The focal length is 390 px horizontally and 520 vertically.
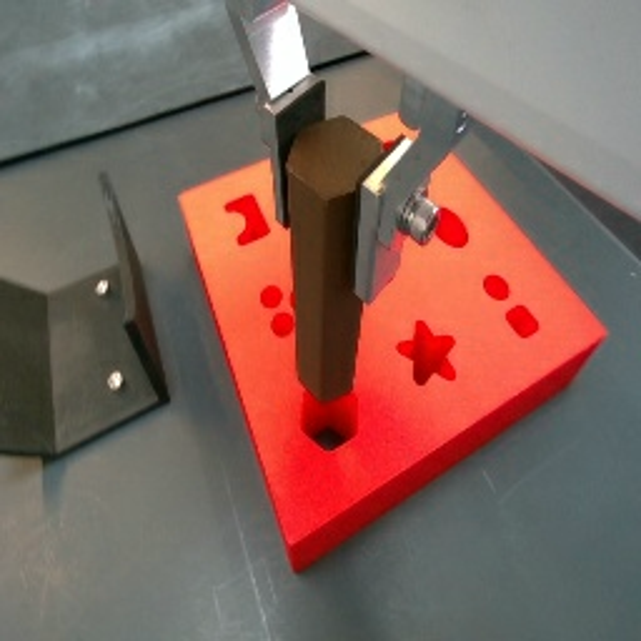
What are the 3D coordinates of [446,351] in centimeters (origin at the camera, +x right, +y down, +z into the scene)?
(8.8, 1.6, 25.7)

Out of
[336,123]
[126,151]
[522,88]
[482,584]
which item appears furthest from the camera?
[126,151]

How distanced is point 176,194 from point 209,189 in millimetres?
91

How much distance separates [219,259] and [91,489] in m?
0.143

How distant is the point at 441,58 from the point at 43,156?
0.484 m

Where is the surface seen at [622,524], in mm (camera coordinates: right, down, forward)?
(194, 97, 244)

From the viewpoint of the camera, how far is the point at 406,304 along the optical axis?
0.263 m

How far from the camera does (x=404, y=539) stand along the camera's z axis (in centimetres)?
24.0

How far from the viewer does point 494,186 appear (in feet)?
1.302

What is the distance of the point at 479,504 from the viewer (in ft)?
0.819

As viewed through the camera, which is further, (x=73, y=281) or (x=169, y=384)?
(x=73, y=281)

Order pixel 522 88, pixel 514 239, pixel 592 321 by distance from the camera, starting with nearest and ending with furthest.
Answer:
pixel 522 88, pixel 592 321, pixel 514 239

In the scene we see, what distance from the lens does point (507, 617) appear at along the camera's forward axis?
220mm

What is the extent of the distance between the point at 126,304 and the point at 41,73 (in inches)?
12.25

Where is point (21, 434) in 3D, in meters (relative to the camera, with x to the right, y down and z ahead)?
(-0.187, 0.055, 0.248)

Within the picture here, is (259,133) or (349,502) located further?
(259,133)

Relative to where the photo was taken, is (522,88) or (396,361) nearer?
(522,88)

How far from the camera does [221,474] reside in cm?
25.9

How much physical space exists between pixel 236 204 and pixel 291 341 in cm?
11.5

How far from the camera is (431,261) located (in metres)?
0.281

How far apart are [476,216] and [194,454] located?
248 mm

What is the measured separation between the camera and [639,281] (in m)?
0.337

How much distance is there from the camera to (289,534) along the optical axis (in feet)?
0.638
